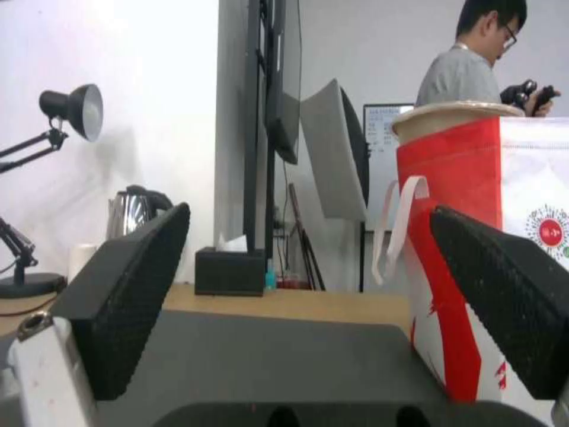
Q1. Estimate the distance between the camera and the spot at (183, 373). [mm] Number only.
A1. 458

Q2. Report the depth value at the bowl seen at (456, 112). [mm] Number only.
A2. 344

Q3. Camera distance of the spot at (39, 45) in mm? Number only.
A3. 1021

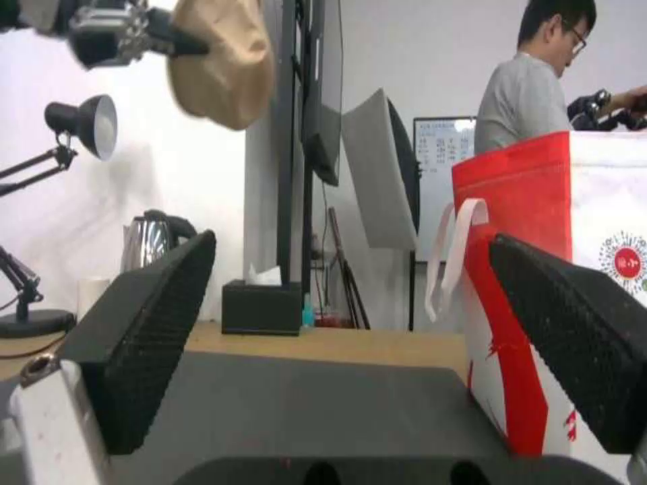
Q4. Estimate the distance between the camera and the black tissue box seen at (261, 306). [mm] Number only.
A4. 848

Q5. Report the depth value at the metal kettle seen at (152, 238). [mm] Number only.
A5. 854

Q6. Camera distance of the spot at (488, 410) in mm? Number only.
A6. 447

